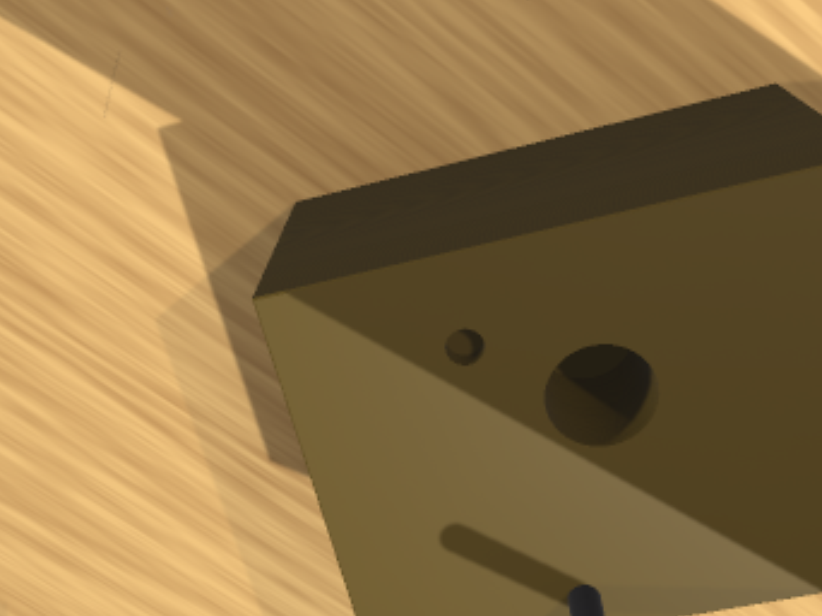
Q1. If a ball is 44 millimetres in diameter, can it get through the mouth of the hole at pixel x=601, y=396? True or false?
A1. False

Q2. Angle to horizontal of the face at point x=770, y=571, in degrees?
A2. Approx. 0 deg

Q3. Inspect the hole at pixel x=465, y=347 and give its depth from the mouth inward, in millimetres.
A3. Approx. 5 millimetres

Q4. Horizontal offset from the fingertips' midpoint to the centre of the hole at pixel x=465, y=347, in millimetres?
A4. Approx. 12 millimetres

